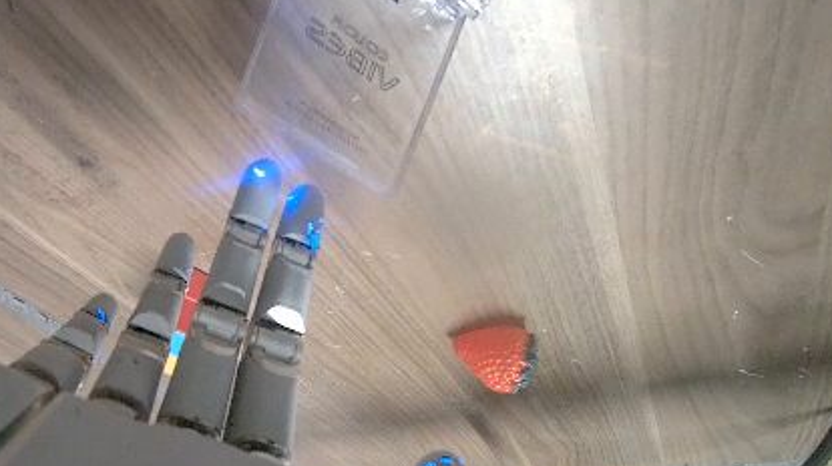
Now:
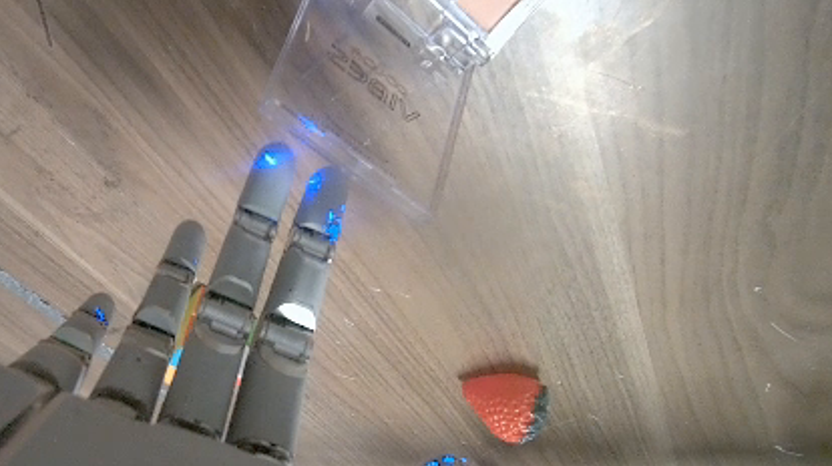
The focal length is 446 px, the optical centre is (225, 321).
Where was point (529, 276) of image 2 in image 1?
[517, 225]
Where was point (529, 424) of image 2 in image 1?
[521, 373]
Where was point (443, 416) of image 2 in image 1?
[432, 376]
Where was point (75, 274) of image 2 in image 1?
[50, 266]
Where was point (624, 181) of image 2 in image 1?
[609, 120]
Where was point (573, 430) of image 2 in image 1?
[557, 376]
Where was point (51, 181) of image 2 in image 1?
[19, 166]
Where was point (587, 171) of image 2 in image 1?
[575, 112]
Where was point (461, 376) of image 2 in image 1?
[450, 333]
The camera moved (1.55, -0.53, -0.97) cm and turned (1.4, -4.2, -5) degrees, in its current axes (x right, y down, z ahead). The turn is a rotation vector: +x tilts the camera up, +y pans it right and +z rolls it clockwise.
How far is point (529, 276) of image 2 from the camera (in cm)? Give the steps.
Match in image 1: (517, 225)
Lens distortion: small
Corrected for the turn = (517, 225) rotated by (-1.4, 4.2, 5) degrees = (572, 260)
Disparity in x = 572 − 529 = 43 px
Pixels from centre = 572 − 225 = 347 px
Depth = (focal length × move right − pixels from centre × move ahead) ÷ disparity = (446 × 1.55 − 347 × (-0.97)) ÷ 43 = (691.3 − (-336.59)) ÷ 43 = 1027.89 ÷ 43 = 23.9 cm
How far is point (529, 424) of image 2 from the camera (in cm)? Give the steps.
Match in image 1: (521, 373)
Lens distortion: small
Corrected for the turn = (521, 373) rotated by (-1.4, 4.2, 5) degrees = (565, 416)
Disparity in x = 565 − 529 = 36 px
Pixels from centre = 565 − 225 = 340 px
Depth = (focal length × move right − pixels from centre × move ahead) ÷ disparity = (446 × 1.55 − 340 × (-0.97)) ÷ 36 = (691.3 − (-329.8)) ÷ 36 = 1021.1 ÷ 36 = 28.4 cm
